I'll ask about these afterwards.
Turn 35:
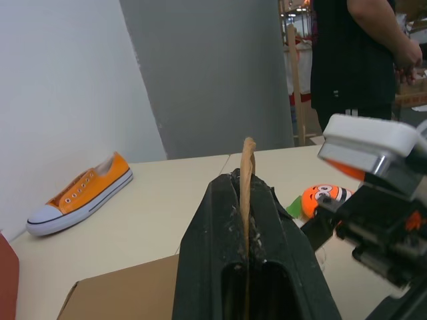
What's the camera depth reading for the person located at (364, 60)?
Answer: Around 86.5 centimetres.
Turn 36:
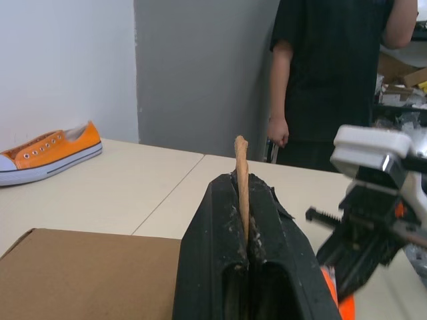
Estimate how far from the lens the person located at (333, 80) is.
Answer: Around 85.2 centimetres.
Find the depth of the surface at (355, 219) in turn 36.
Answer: Around 19.1 centimetres.
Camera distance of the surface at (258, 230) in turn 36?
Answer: Around 6.1 centimetres.
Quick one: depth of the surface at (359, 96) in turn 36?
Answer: Around 86.6 centimetres.
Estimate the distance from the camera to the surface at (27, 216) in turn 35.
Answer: Around 56.5 centimetres.
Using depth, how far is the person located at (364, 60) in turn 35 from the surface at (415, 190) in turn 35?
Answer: Around 91.7 centimetres.
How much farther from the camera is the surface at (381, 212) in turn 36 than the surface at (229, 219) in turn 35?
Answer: 11.6 centimetres.
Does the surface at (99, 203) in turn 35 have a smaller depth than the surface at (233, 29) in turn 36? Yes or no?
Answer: Yes.
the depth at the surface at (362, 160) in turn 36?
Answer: Around 16.4 centimetres.
